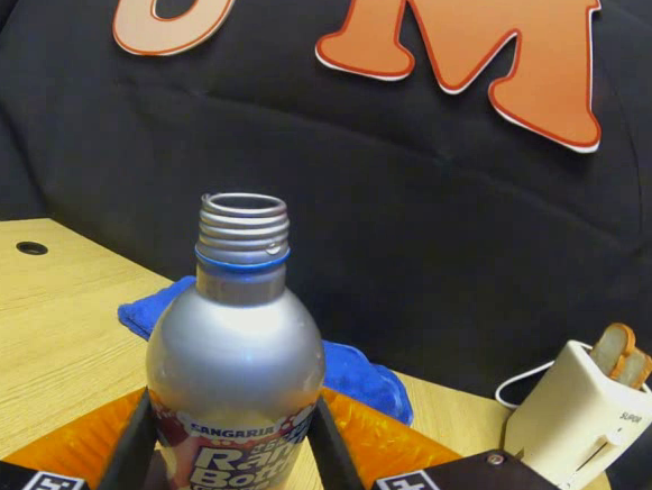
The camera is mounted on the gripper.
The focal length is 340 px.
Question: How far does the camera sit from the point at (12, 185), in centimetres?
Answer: Its depth is about 44.5 centimetres.

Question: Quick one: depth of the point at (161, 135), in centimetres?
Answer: Maybe 42.0 centimetres.

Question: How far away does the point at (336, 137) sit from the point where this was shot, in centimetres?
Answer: Close to 38.1 centimetres.

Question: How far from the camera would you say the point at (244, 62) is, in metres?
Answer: It's roughly 0.369 metres from the lens.

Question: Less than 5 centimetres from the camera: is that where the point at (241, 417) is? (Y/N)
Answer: N.

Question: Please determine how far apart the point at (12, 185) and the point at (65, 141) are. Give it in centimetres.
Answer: About 18.5 centimetres.

